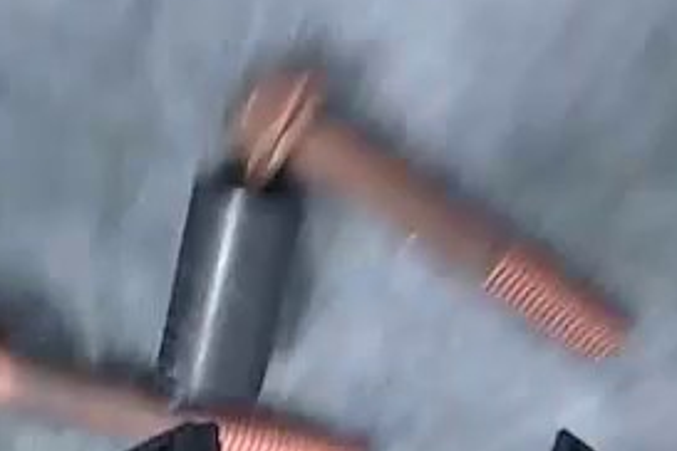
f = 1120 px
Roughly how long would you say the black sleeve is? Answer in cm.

4

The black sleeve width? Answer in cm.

2

